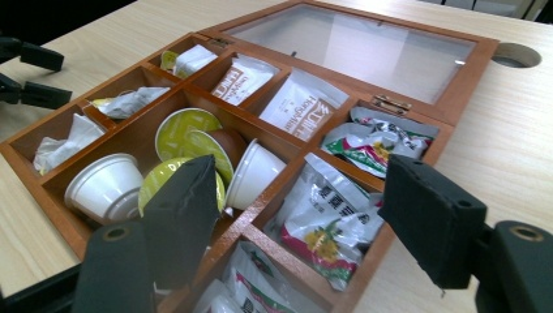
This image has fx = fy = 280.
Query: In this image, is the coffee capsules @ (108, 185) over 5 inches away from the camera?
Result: Yes.
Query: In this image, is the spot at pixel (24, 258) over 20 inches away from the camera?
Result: No.
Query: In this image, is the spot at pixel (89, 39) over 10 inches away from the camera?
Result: Yes.
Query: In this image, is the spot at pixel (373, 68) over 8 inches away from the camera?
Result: Yes.
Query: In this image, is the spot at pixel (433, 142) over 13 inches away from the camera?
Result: No.
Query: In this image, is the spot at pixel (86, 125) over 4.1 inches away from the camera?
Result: Yes.
